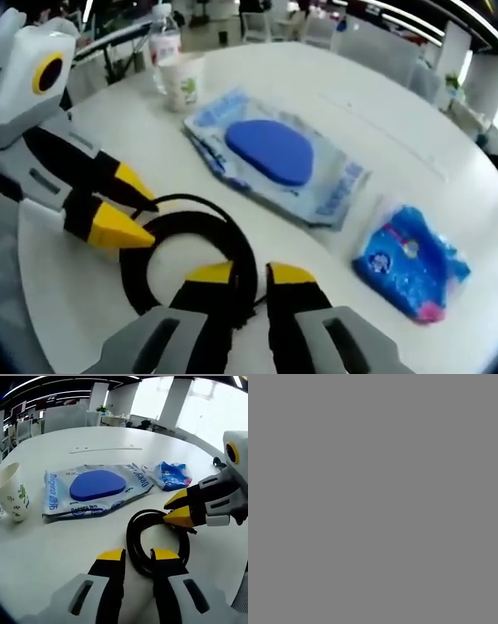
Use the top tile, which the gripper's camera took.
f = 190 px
the cup at (182, 78) z distance from camera - 22.1 cm
the wipes pack at (271, 151) to the spot at pixel (165, 304) straight line - 17.5 cm
distance the spot at pixel (314, 80) to the cup at (182, 78) - 30.9 cm
the wipes pack at (271, 151) distance from viewpoint - 20.2 cm
the spot at pixel (314, 80) or the spot at pixel (129, 169) nearer camera - The spot at pixel (129, 169)
which farther the spot at pixel (238, 340) or the spot at pixel (249, 56) - The spot at pixel (249, 56)
